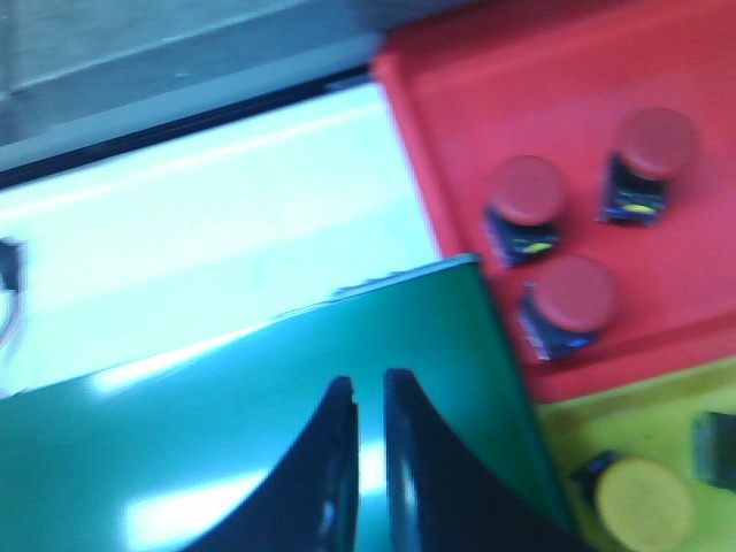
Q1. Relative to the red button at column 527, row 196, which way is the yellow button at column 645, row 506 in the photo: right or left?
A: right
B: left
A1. A

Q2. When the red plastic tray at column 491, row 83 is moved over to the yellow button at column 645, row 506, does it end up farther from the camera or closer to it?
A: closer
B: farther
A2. A

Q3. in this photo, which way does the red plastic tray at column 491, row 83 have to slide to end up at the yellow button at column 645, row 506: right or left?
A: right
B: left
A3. A

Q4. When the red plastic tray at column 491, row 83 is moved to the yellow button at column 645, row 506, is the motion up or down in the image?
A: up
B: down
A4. B

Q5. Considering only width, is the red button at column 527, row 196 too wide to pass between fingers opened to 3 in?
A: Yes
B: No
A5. B

